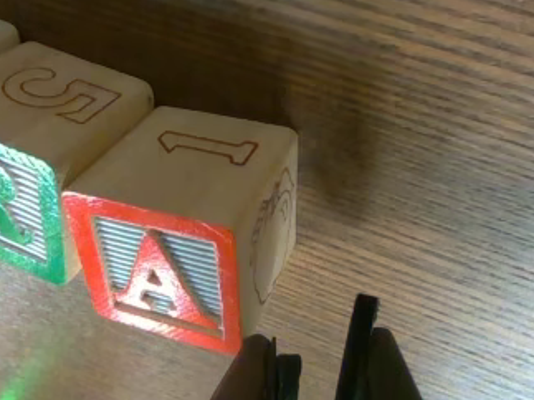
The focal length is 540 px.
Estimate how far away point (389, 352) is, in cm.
7.7
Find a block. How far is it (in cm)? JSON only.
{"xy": [181, 204], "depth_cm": 8.2}
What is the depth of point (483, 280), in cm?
10.5
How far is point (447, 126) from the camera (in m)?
0.09
